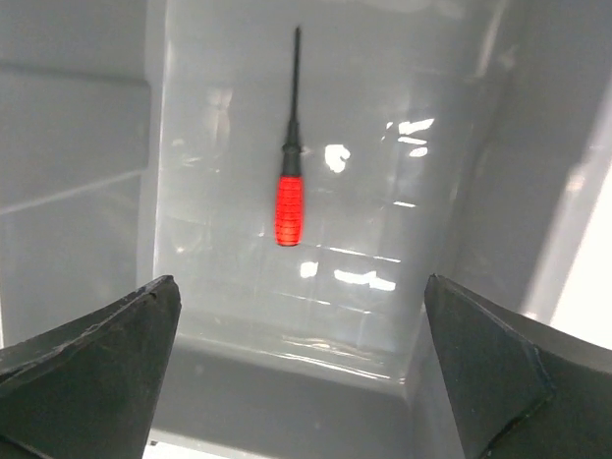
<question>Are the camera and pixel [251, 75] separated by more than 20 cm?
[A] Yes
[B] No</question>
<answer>A</answer>
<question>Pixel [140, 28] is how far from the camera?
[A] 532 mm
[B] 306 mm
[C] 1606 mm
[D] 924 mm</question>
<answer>B</answer>
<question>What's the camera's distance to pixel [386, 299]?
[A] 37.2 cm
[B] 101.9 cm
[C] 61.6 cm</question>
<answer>A</answer>
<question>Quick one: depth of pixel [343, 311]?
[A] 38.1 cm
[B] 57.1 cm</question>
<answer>A</answer>
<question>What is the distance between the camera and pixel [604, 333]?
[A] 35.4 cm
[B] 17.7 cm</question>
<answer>A</answer>
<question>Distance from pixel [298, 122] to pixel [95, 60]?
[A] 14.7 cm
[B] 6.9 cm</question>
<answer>A</answer>
